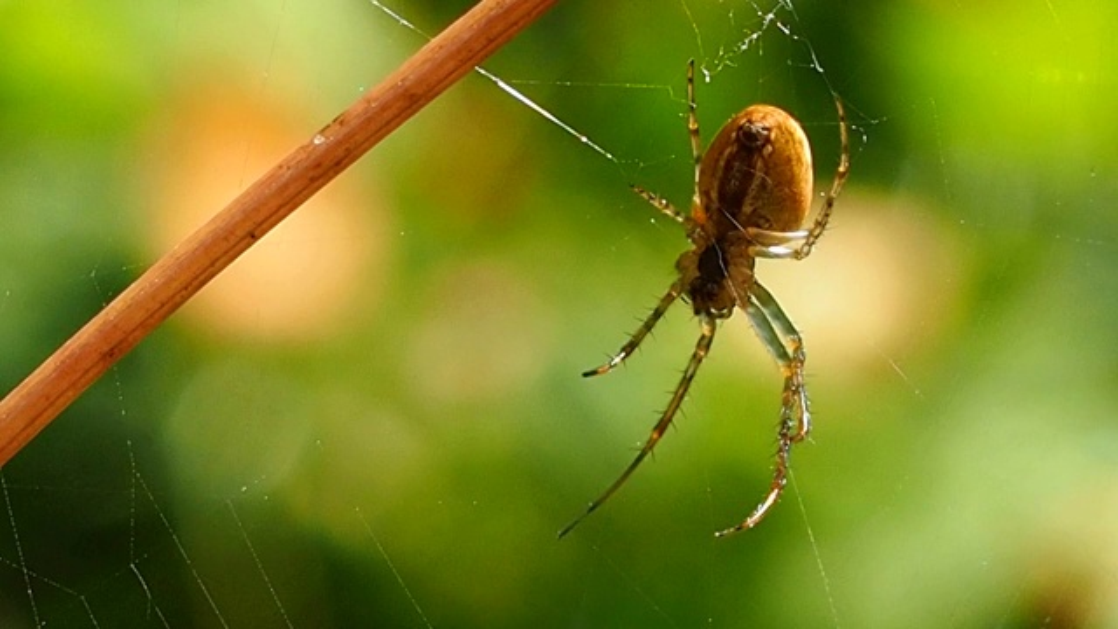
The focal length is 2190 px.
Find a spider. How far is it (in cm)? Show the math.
Location: (727, 255)
Edges: (717, 535), (766, 105)
Apparent size = √((766 - 717)² + (535 - 105)²) = 433 px
Actual size ≈ 1.6 cm
Distance from the camera = focal length × actual size / apparent size = 2190 × 1.6 / 433 = 8.1 cm
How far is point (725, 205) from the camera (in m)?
0.08
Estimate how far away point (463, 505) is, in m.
0.08
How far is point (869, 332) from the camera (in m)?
0.08
